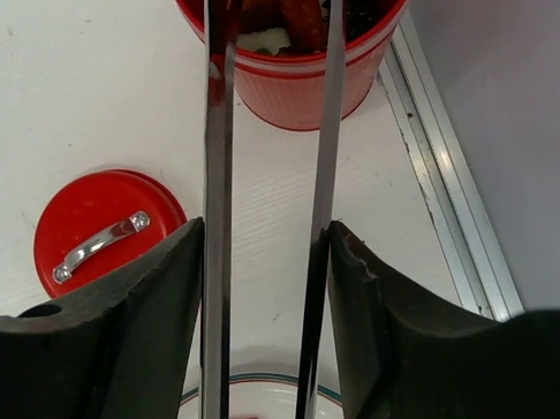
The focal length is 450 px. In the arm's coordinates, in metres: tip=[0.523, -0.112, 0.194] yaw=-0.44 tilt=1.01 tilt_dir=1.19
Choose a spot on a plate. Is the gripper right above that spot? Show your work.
Plate: pixel (265, 396)
Going straight down, the gripper lands at: (298, 233)
Error right in the image ≈ -0.021 m
Error up in the image ≈ -0.108 m
Image right, in the arm's axes = (cos(yaw), sin(yaw)) = (cos(-0.44), sin(-0.44)) = (0.905, -0.426)
Image up, in the arm's axes = (-sin(yaw), cos(yaw)) = (0.426, 0.905)
Move = error right × image right + error up × image up = -0.021 × (0.905, -0.426) + (-0.108) × (0.426, 0.905) = (-0.065, -0.089) m
New position = tip + move = (0.523, -0.112) + (-0.065, -0.089) = (0.458, -0.201) m
Distance to move = √((-0.065)² + (-0.089)²) = 0.110 m
Lined up (within 0.02 m)? 0.110 ≥ 0.02, so no
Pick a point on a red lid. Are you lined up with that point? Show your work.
Red lid: pixel (101, 200)
Going straight down, the gripper lands at: (298, 233)
Error right in the image ≈ -0.134 m
Error up in the image ≈ 0.022 m
Image right, in the arm's axes = (cos(yaw), sin(yaw)) = (cos(-0.44), sin(-0.44)) = (0.905, -0.426)
Image up, in the arm's axes = (-sin(yaw), cos(yaw)) = (0.426, 0.905)
Move = error right × image right + error up × image up = -0.134 × (0.905, -0.426) + 0.022 × (0.426, 0.905) = (-0.112, 0.077) m
New position = tip + move = (0.523, -0.112) + (-0.112, 0.077) = (0.411, -0.035) m
Distance to move = √((-0.112)² + 0.077²) = 0.136 m
Lined up (within 0.02 m)? 0.136 ≥ 0.02, so no
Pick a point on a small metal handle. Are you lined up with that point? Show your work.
Small metal handle: pixel (131, 226)
Going straight down, the gripper lands at: (298, 233)
Error right in the image ≈ -0.111 m
Error up in the image ≈ 0.004 m
Image right, in the arm's axes = (cos(yaw), sin(yaw)) = (cos(-0.44), sin(-0.44)) = (0.905, -0.426)
Image up, in the arm's axes = (-sin(yaw), cos(yaw)) = (0.426, 0.905)
Move = error right × image right + error up × image up = -0.111 × (0.905, -0.426) + 0.004 × (0.426, 0.905) = (-0.099, 0.051) m
New position = tip + move = (0.523, -0.112) + (-0.099, 0.051) = (0.424, -0.061) m
Distance to move = √((-0.099)² + 0.051²) = 0.111 m
Lined up (within 0.02 m)? 0.111 ≥ 0.02, so no
